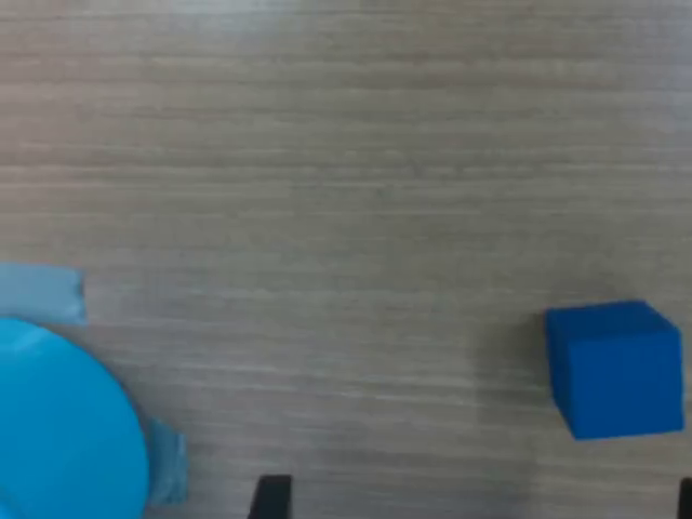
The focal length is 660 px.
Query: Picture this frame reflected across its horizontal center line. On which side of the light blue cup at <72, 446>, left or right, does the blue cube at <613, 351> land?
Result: Right
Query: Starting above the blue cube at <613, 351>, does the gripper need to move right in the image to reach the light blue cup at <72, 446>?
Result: No
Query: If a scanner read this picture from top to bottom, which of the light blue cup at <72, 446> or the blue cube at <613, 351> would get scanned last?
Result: The light blue cup
